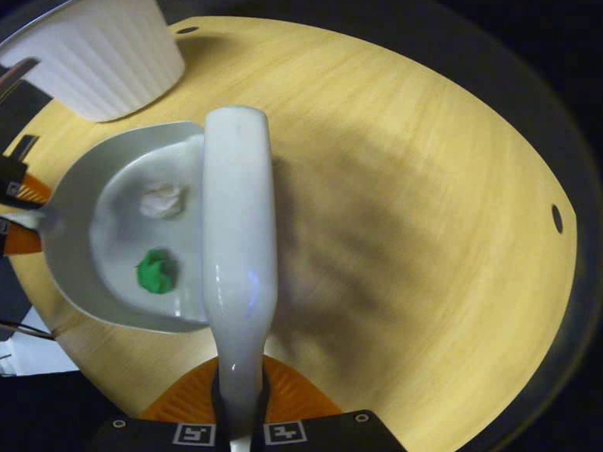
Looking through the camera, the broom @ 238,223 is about 0.10 metres away.
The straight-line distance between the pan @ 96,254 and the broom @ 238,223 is 0.17 metres.
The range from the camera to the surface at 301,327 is 0.18 metres.
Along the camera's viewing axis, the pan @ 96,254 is 0.17 metres out.
